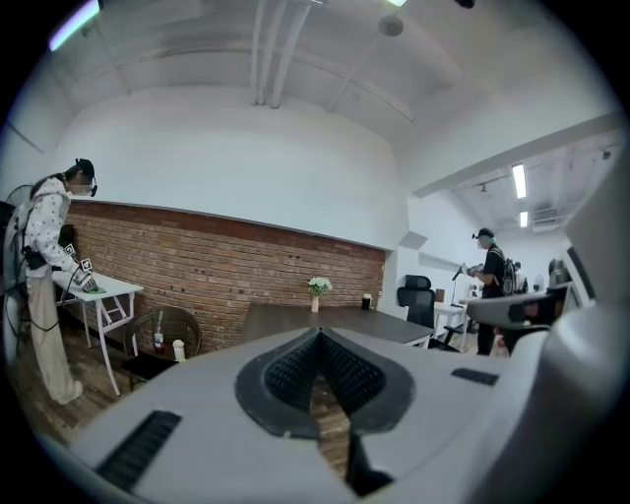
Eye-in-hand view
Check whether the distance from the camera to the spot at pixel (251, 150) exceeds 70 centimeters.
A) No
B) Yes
B
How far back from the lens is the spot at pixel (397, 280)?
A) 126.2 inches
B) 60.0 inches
B
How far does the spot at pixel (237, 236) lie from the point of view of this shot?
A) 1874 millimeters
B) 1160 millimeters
B
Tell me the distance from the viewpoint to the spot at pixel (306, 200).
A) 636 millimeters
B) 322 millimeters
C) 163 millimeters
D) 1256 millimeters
D
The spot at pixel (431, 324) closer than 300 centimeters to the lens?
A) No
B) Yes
B
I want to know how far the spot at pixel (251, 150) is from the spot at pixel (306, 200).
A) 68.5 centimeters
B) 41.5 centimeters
A
